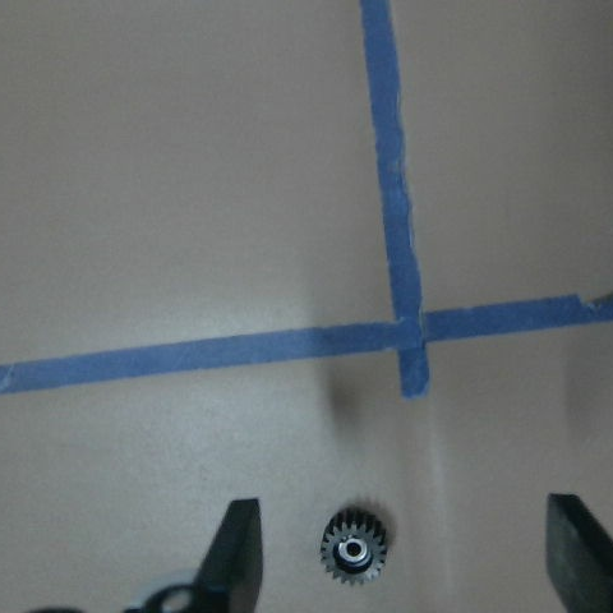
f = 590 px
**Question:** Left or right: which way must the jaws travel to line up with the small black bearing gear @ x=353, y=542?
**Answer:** left

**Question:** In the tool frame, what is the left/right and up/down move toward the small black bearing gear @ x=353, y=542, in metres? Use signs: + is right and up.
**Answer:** -0.013, -0.024

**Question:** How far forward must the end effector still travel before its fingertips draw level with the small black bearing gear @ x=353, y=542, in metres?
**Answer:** 0.033

